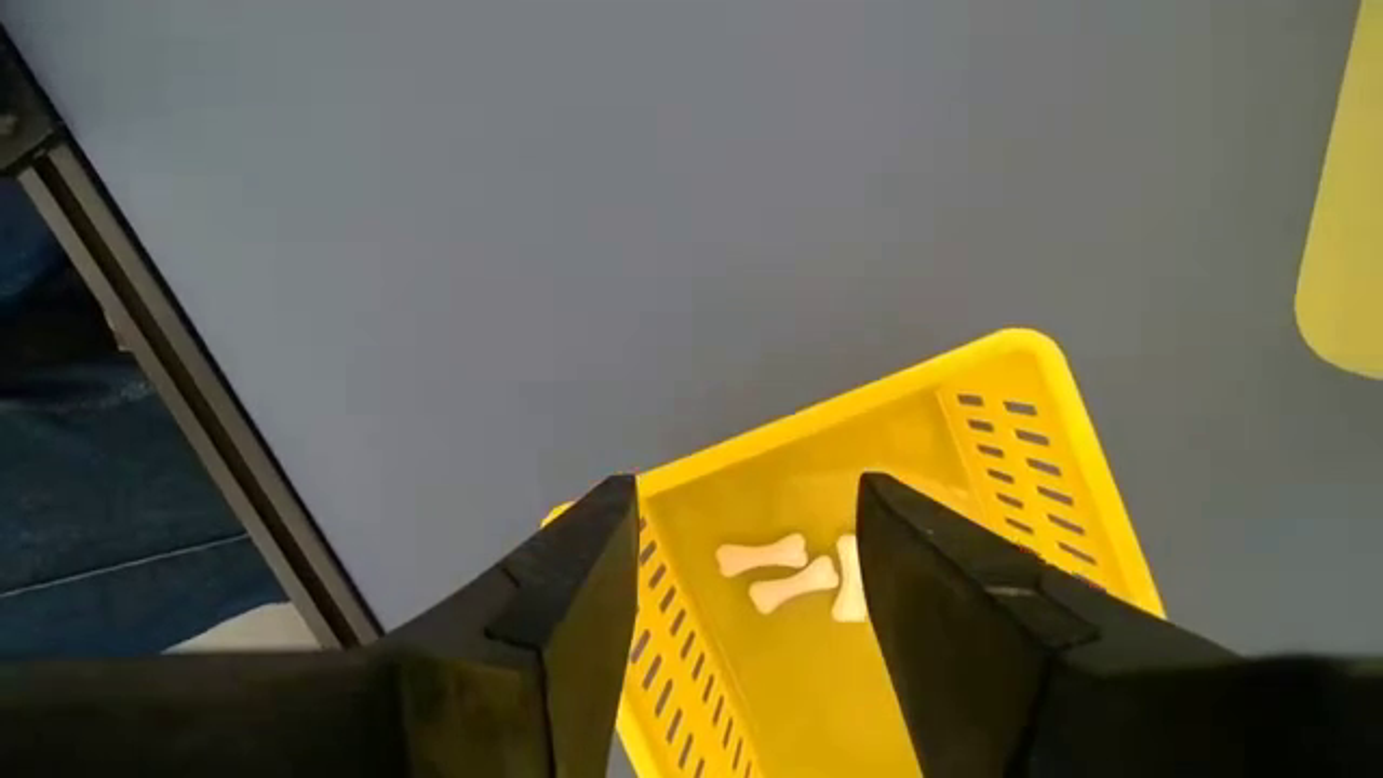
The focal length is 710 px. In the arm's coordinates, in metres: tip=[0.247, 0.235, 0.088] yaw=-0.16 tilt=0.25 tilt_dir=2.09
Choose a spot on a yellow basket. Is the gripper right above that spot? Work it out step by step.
Yellow basket: at (757, 699)
Spot straight below the gripper: (769, 454)
Offset right in the picture: about -0.005 m
Offset up in the picture: about -0.091 m
Picture right, in the arm's axes = (cos(yaw), sin(yaw)) = (cos(-0.16), sin(-0.16)) = (0.987, -0.159)
Picture up, in the arm's axes = (-sin(yaw), cos(yaw)) = (0.159, 0.987)
Move = offset right * picture right + offset up * picture up = -0.005 * (0.987, -0.159) + (-0.091) * (0.159, 0.987) = (-0.019, -0.089) m
Target = tip + move = (0.247, 0.235) + (-0.019, -0.089) = (0.228, 0.146) m
Length of the move = sqrt((-0.019)^2 + (-0.089)^2) = 0.091 m
Lined up (within 0.02 m)? 0.091 >= 0.02, so no
